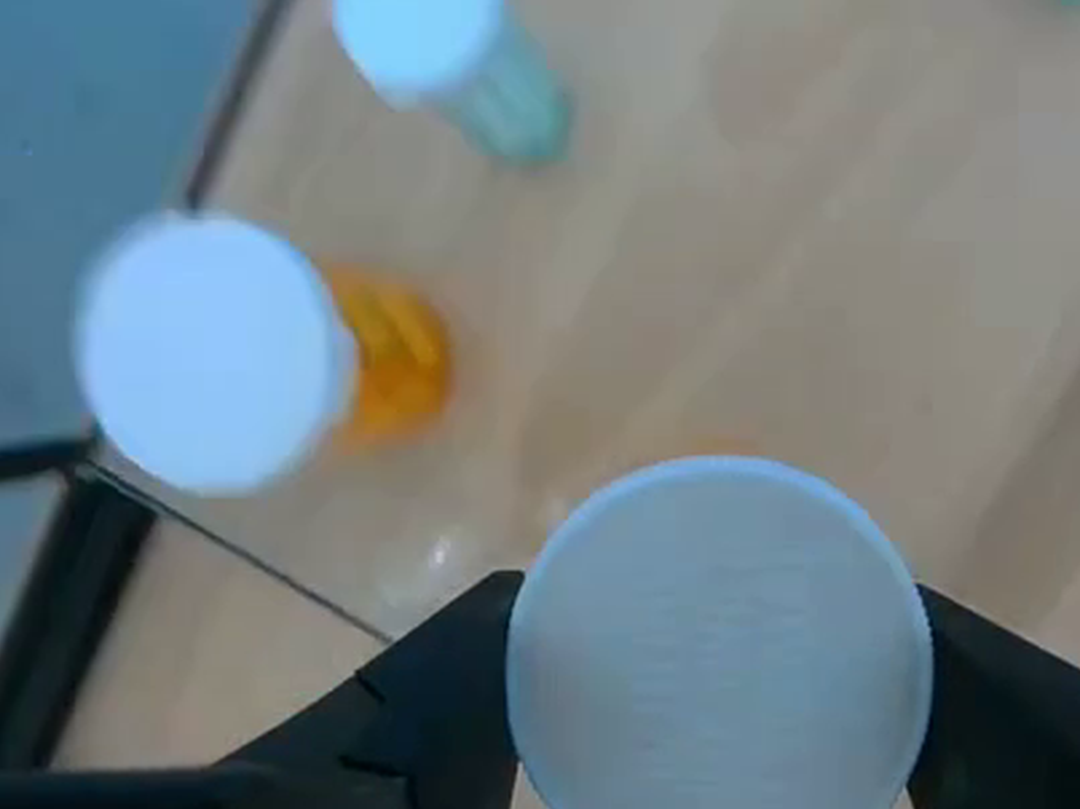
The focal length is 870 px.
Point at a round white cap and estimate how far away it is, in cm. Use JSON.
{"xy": [213, 349], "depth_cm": 14.0}
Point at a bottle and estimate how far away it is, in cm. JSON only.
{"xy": [438, 46], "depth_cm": 13.4}
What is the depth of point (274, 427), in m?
0.140
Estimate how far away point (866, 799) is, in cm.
8.8
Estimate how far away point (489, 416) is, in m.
0.204
